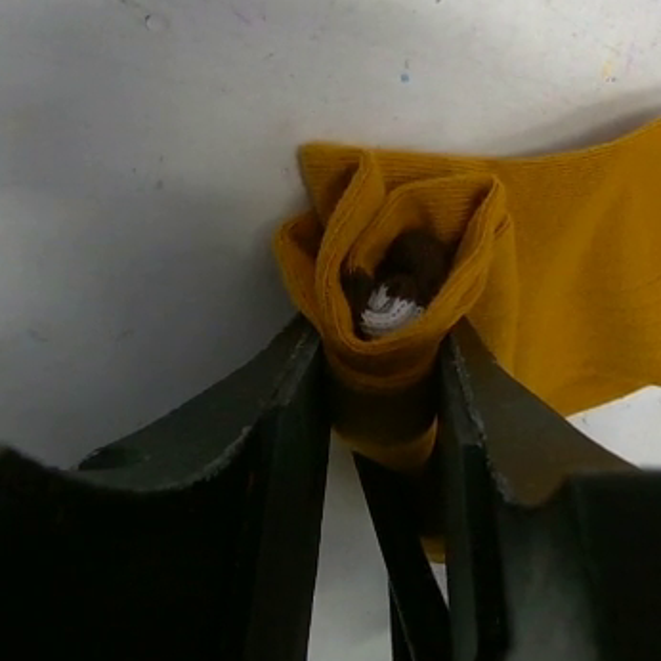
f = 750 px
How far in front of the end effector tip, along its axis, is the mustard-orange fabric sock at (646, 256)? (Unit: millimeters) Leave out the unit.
42
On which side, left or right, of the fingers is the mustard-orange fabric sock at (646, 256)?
right
